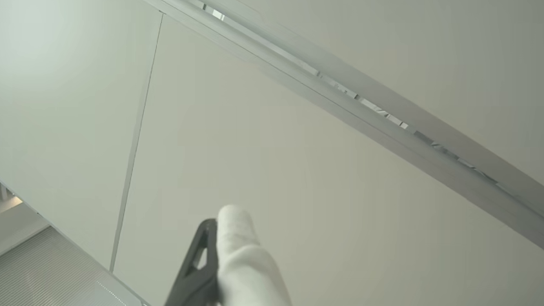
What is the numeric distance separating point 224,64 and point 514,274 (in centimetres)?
58.0

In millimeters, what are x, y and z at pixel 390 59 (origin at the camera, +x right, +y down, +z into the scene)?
(163, -129, 502)

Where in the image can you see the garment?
(251, 275)

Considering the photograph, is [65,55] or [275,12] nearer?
[275,12]

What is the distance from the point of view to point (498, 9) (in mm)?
447

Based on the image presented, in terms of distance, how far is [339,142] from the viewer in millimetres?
552

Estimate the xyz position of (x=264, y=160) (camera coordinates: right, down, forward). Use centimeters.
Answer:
(-1.6, 1.4, 60.7)

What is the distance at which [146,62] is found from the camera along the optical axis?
618mm

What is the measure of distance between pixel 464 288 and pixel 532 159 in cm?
24.5

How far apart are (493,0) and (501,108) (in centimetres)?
13.5

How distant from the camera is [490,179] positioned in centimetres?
51.5

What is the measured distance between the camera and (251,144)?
1.979 feet

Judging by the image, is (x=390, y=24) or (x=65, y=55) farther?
(x=65, y=55)

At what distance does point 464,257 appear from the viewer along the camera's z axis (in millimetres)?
564

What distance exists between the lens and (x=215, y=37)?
1.790ft

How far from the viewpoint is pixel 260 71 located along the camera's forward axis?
54.5cm

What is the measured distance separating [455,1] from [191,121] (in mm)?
439
